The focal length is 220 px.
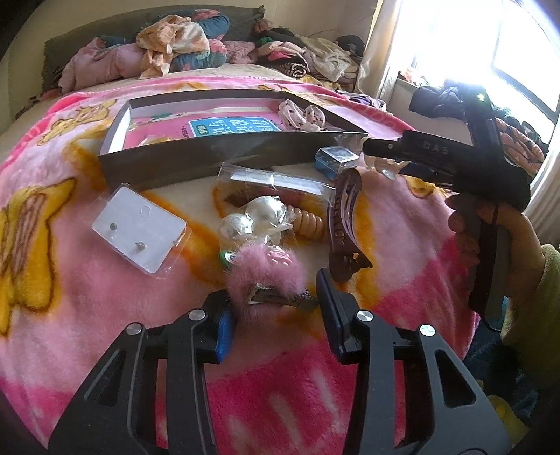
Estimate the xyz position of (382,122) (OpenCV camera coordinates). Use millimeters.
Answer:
(276, -270, 486)

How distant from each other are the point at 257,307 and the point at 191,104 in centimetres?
35.9

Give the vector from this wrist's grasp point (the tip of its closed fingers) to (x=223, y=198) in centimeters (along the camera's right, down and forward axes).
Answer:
(-4.4, -5.4, 3.3)

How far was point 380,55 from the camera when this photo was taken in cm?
126.3

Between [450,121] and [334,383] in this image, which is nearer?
[334,383]

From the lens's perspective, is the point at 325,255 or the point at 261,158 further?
the point at 261,158

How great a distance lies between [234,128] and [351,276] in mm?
231

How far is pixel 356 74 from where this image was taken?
1.45m

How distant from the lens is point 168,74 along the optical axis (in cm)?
76.1

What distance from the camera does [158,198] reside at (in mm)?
151

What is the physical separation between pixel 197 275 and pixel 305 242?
0.261 feet

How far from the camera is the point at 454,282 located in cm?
15.6

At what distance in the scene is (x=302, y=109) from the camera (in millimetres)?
354

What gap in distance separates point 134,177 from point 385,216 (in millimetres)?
233

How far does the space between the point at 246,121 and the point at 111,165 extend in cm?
21.1

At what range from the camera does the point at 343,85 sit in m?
1.51

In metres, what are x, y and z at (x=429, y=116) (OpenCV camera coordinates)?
(1.156, -0.819, 1.208)

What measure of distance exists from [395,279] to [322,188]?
0.09m

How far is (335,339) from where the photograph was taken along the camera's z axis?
2.81 inches

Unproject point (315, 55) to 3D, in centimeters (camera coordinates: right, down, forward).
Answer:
(29.2, -137.0, 136.2)

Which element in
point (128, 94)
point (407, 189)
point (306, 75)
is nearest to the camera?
point (407, 189)

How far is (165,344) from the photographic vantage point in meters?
0.06

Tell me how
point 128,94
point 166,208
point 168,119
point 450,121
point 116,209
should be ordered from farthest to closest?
point 450,121 → point 128,94 → point 168,119 → point 166,208 → point 116,209

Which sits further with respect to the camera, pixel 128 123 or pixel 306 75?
pixel 306 75

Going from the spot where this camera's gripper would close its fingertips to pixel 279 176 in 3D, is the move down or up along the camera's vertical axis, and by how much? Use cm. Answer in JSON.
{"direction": "up", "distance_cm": 7.1}

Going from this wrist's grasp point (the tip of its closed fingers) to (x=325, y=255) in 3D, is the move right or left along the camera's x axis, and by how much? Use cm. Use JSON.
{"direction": "right", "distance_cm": 3.3}

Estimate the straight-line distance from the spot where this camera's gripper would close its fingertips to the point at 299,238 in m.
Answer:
0.04
